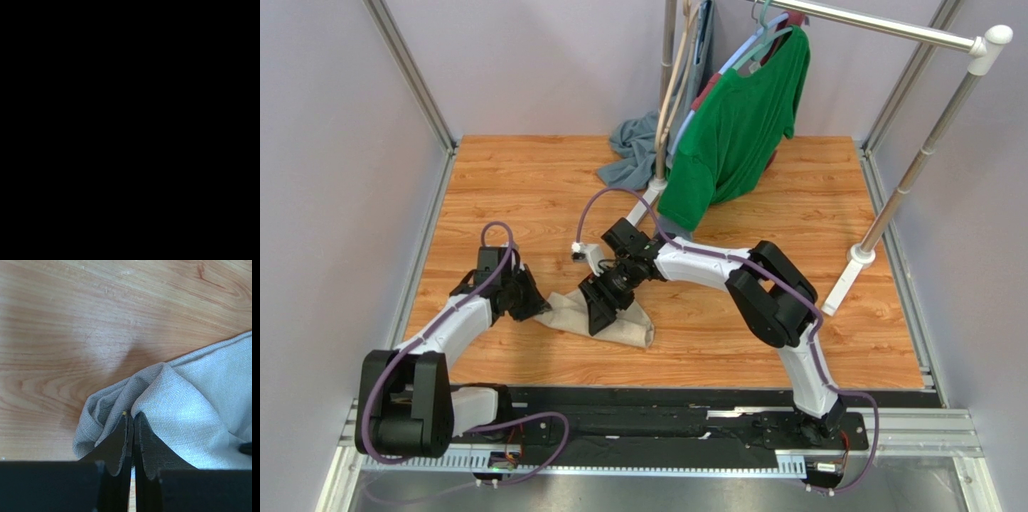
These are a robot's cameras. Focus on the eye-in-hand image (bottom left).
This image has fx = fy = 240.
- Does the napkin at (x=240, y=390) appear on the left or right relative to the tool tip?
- Right.
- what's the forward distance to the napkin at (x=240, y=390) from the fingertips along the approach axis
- 4.8 centimetres.
